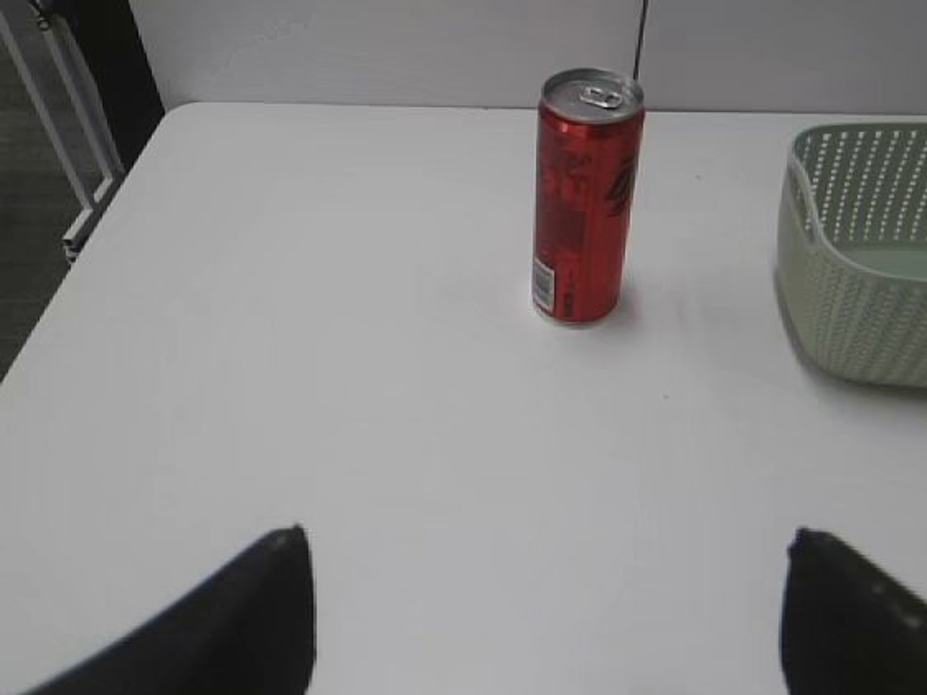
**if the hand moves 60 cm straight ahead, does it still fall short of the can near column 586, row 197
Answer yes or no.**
No.

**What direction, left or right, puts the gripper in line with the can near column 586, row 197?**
Right, judging by the image.

